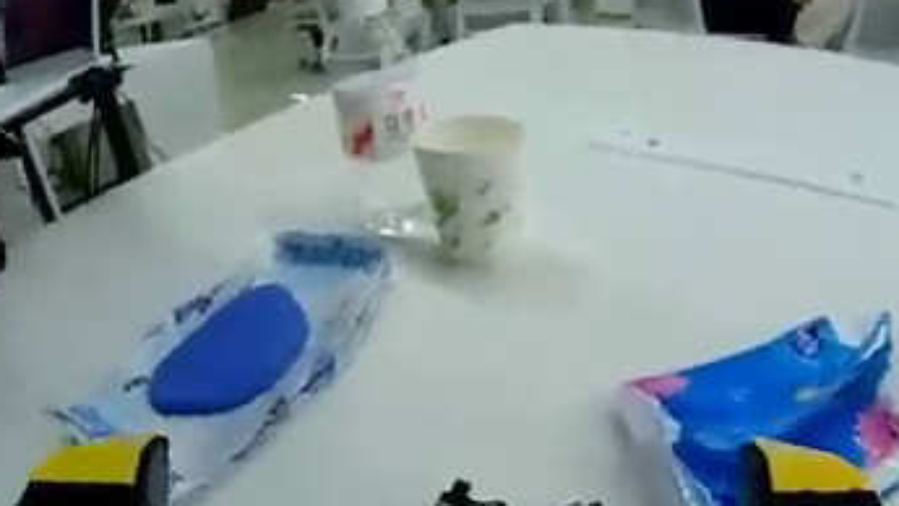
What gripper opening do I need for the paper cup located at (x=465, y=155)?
About 5.7 centimeters.

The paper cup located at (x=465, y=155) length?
About 9.5 centimeters.

